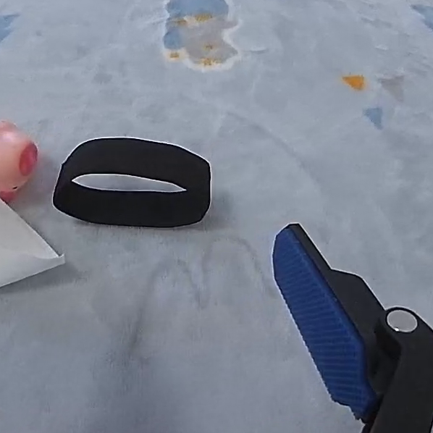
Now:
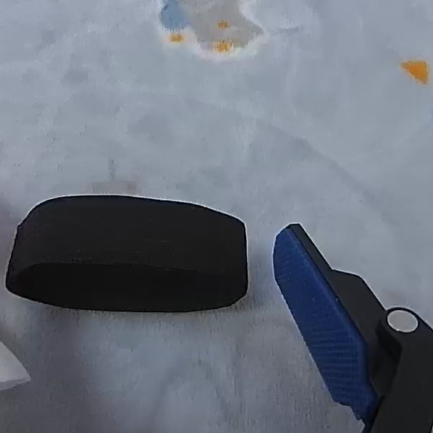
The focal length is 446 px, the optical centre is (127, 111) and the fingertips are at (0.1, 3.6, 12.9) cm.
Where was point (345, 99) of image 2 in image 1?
[293, 99]
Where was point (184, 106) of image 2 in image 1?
[176, 100]
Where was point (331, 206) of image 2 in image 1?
[275, 168]
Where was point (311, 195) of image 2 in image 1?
[262, 160]
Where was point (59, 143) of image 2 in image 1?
[89, 121]
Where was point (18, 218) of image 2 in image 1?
[60, 163]
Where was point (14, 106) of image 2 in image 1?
[57, 96]
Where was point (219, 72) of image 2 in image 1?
[203, 79]
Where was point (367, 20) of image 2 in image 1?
[320, 45]
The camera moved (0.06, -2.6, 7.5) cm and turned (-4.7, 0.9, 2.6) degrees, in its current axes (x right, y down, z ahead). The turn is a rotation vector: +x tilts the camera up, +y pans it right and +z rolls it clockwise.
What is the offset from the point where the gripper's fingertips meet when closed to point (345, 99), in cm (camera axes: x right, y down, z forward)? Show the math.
Match in image 1: (293, 99)
Lens distortion: too large to triangulate
Depth ≈ 16.9 cm
Right of the camera ≈ 9.0 cm
Down from the camera ≈ -0.5 cm
Offset = (right, down, depth) − fingertips = (9.0, -0.5, 16.9) − (0.1, 3.6, 12.9) = (8.9, -4.1, 4.0) cm
Between the fingers? no
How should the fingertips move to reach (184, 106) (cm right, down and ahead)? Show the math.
Match in image 1: (176, 100)
Lens distortion: small
Corrected for the turn = (176, 100) rotated by (4.7, -0.9, -2.6) degrees = (168, 61)
Parallax in y = 61 − 106 = -45 px
Pixels from centre = 61 − 111 = -50 px
Depth = (focal length × move down − pixels from centre × move ahead) / parallax = (446 × (-2.6) − (-50) × 7.5) / (-45) = (-1159.6 − (-375)) / (-45) = -784.6 / (-45) = 17.4 cm
Right of the camera = (x − centre x) × depth / focal length = (184 − 127) × 17.4 / 446 = 2.2 cm
Down from the camera = (y − centre y) × depth / focal length = (106 − 111) × 17.4 / 446 = -0.2 cm
Offset = (right, down, depth) − fingertips = (2.2, -0.2, 17.4) − (0.1, 3.6, 12.9) = (2.1, -3.8, 4.5) cm
Between the fingers? no
